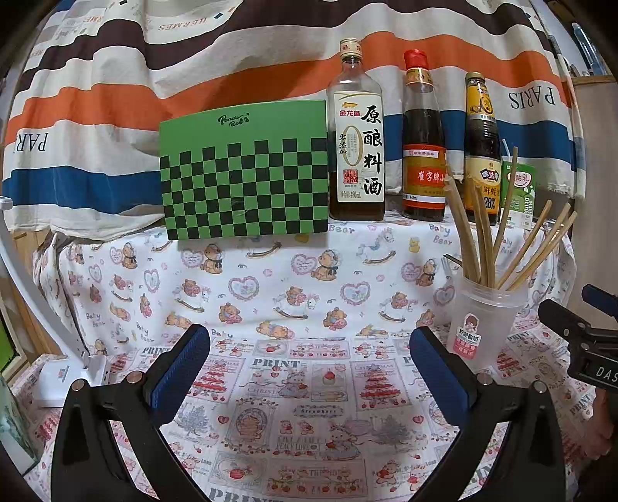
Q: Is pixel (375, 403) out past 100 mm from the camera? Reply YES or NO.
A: YES
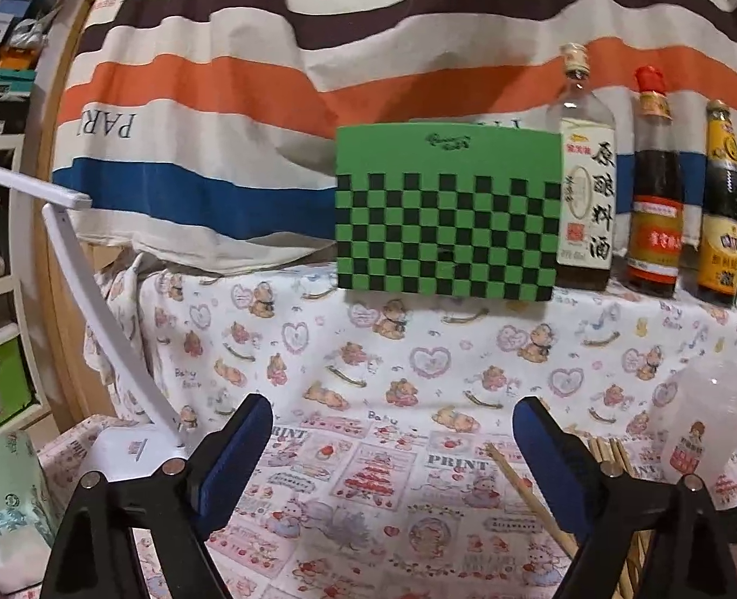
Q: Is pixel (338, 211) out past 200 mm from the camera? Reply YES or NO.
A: YES
